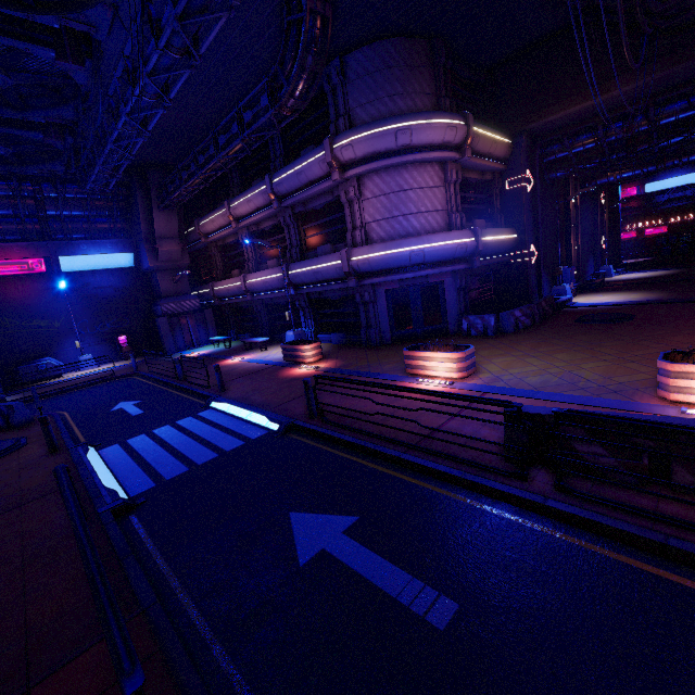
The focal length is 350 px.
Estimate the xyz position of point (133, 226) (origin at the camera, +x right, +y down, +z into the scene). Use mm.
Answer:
(-15758, -8896, 25531)

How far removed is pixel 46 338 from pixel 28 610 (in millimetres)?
25846

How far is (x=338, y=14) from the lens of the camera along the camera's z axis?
1255cm

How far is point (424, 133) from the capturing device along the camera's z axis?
1377cm

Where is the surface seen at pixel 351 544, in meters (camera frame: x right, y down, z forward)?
(0.05, 2.75, 4.86)

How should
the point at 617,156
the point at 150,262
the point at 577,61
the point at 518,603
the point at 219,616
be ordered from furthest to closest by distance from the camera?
the point at 150,262 → the point at 617,156 → the point at 577,61 → the point at 219,616 → the point at 518,603

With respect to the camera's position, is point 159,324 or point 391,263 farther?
point 159,324

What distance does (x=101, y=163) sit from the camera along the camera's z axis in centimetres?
1538

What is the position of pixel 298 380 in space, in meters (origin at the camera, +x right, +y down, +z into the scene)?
(-1.85, 1.24, 12.99)

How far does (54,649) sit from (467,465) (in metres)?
5.80

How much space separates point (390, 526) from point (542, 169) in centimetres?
2378

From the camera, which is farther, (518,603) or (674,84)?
(674,84)

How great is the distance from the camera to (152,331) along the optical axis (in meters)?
26.5

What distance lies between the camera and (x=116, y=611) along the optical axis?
8.64 ft

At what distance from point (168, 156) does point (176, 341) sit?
12429 mm

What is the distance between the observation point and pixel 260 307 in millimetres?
23594

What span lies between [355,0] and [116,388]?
19456mm

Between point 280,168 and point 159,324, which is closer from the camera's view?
point 280,168

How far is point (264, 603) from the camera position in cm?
416

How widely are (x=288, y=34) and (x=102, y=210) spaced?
18.6m

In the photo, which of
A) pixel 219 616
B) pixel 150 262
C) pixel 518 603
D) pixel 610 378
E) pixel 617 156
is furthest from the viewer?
pixel 150 262

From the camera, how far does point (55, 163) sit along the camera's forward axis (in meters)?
18.1

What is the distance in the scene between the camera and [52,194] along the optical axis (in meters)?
21.6
